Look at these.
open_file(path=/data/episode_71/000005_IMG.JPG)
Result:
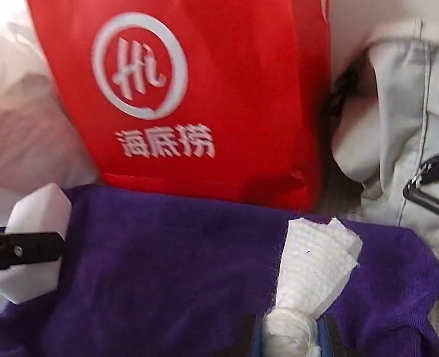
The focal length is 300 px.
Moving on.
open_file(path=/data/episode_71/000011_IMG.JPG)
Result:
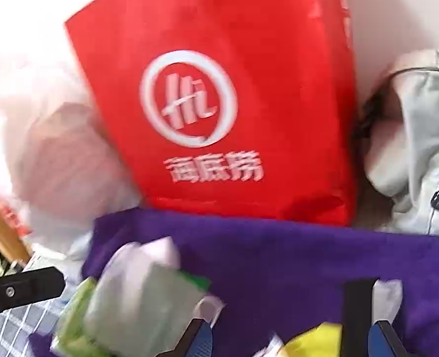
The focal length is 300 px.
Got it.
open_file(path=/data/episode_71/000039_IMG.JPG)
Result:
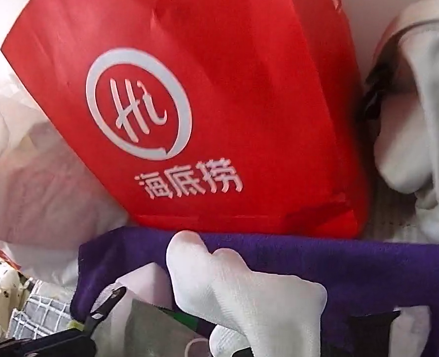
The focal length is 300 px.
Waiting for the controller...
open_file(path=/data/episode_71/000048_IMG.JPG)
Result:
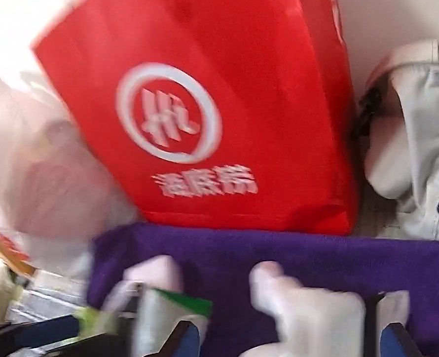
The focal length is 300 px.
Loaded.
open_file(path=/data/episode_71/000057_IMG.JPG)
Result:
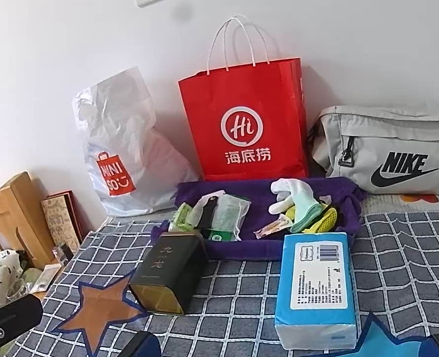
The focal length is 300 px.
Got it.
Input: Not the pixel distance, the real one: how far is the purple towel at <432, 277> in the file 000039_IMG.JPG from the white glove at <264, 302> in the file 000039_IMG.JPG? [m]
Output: 0.119 m
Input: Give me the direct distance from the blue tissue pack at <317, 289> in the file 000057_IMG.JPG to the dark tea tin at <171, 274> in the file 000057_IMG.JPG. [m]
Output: 0.198 m
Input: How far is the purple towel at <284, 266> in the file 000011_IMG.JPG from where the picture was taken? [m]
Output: 0.255 m
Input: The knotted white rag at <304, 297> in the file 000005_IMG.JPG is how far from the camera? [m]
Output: 0.116 m
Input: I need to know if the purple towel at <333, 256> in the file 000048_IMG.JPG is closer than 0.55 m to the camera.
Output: Yep
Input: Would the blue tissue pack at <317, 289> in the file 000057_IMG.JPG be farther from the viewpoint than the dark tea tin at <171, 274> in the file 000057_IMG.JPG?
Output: Nope
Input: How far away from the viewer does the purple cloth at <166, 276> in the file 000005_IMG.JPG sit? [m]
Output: 0.242 m
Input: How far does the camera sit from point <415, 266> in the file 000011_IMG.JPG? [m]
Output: 0.189 m
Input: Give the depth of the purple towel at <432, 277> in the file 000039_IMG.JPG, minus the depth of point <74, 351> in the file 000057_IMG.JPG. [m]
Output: -0.247 m
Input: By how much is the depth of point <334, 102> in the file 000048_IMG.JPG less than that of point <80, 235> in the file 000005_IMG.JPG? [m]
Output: 0.105 m
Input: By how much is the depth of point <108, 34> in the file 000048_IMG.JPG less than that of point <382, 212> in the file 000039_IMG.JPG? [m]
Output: 0.032 m
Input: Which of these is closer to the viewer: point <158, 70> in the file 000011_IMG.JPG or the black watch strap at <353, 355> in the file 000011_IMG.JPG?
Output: The black watch strap at <353, 355> in the file 000011_IMG.JPG
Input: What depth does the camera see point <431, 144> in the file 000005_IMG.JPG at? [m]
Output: 0.161 m
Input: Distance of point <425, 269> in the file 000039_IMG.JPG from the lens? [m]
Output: 0.146 m
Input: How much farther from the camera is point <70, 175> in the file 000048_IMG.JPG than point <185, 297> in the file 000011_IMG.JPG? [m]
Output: 0.090 m
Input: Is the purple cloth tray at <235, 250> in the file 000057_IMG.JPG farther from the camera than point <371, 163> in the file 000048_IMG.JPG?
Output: Yep
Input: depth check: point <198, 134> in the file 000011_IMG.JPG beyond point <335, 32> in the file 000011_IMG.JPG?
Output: Yep
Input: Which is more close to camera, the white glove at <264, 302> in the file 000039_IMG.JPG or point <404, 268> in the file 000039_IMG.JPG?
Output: The white glove at <264, 302> in the file 000039_IMG.JPG
